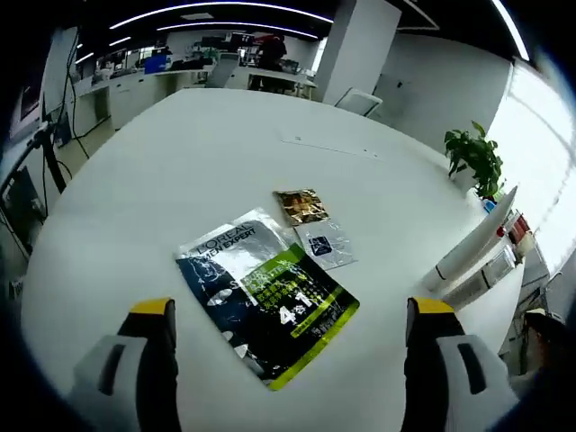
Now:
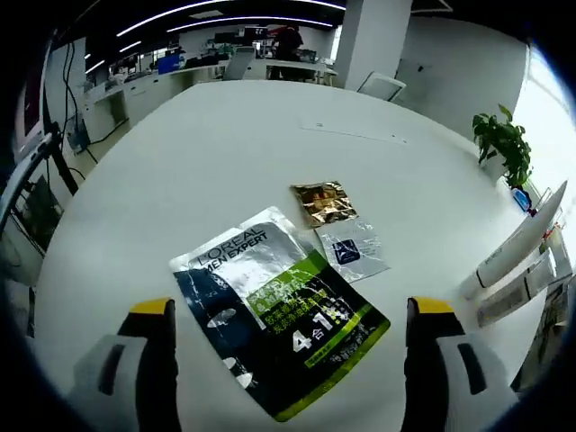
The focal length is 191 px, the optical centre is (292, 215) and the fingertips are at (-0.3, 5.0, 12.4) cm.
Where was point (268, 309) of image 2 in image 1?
[259, 288]
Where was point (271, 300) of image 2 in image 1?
[261, 281]
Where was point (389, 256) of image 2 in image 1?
[356, 251]
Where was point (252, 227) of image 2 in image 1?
[242, 223]
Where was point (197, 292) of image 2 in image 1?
[198, 276]
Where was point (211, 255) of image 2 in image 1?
[209, 245]
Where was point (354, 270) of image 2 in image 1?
[327, 260]
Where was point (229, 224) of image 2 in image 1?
[221, 220]
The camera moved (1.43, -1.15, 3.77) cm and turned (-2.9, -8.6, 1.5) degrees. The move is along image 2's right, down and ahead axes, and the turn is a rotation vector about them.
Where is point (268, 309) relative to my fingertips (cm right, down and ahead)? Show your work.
Match in image 1: (259, 288)
Lens distortion: too large to triangulate
Depth by eye ≈ 13.0 cm
Right of the camera ≈ -1.8 cm
Down from the camera ≈ 7.0 cm
Offset = (right, down, depth) - fingertips = (-1.8, 7.0, 13.0) - (-0.3, 5.0, 12.4) = (-1.5, 2.0, 0.6) cm
Would closing now pinch that exact spot? no
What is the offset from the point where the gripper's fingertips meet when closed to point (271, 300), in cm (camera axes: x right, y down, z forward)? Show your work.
Match in image 1: (261, 281)
Lens distortion: too large to triangulate
Depth by eye ≈ 13.4 cm
Right of the camera ≈ -1.6 cm
Down from the camera ≈ 6.5 cm
Offset = (right, down, depth) - fingertips = (-1.6, 6.5, 13.4) - (-0.3, 5.0, 12.4) = (-1.3, 1.5, 1.0) cm
Would closing now pinch that exact spot? maybe
